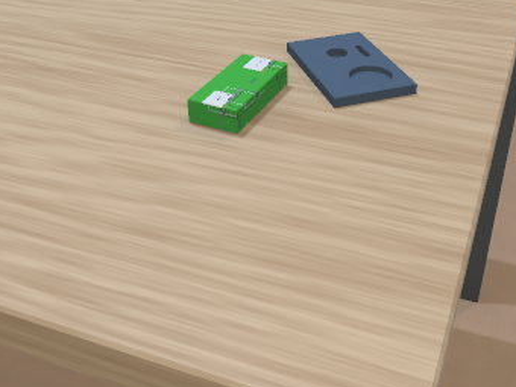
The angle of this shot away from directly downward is 53 degrees.
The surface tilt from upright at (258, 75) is 89 degrees.
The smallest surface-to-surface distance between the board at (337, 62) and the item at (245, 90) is 2 cm.
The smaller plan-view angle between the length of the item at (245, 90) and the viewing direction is 28 degrees.
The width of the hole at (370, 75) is 3 cm.
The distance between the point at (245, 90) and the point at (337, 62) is 9 cm.
